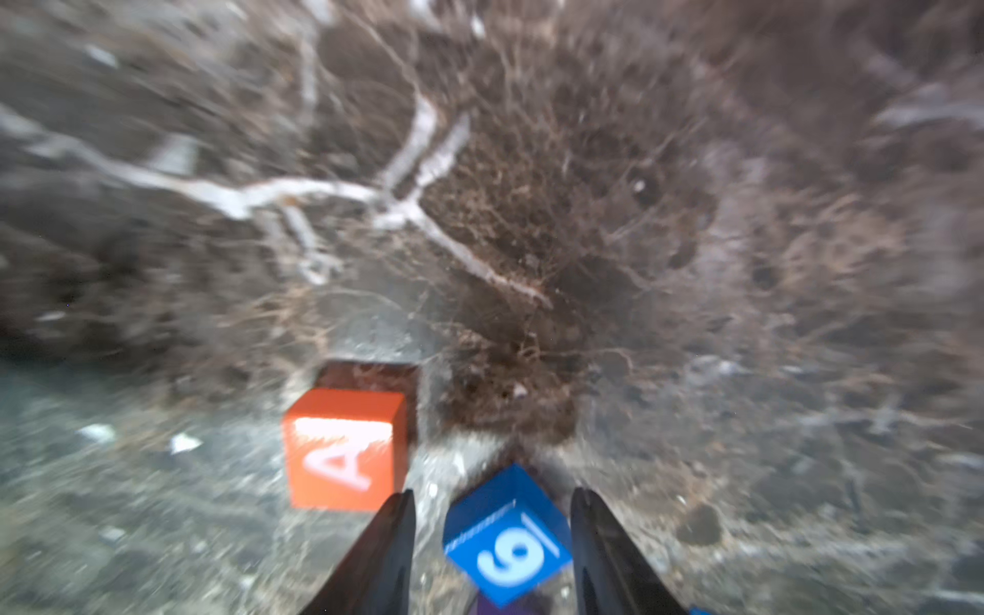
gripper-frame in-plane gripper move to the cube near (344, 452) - left by 1.6 inches and up by 0.5 inches
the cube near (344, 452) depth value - 3.7 inches
